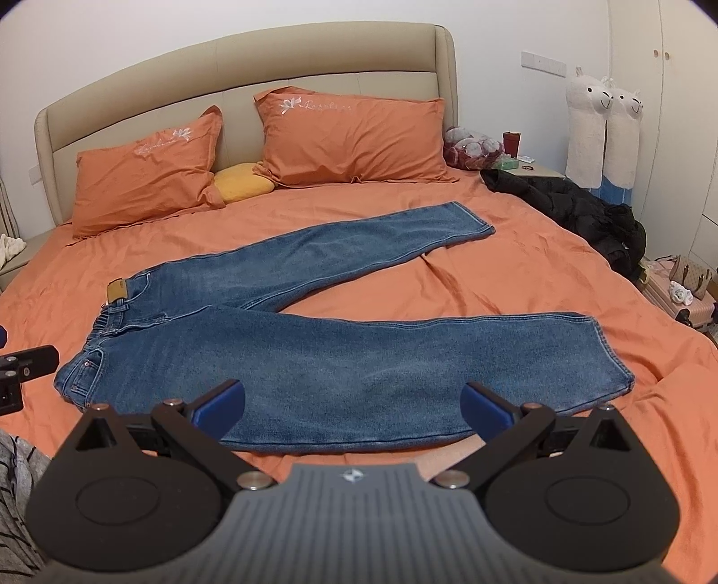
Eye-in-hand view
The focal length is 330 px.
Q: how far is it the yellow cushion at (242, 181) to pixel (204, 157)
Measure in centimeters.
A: 18.3 cm
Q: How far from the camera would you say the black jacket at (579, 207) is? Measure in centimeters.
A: 99.9 cm
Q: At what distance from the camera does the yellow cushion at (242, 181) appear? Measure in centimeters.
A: 101.8 cm
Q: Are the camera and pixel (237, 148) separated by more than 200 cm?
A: no
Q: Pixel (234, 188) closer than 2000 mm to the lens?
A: yes
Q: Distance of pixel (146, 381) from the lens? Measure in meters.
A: 0.406 m
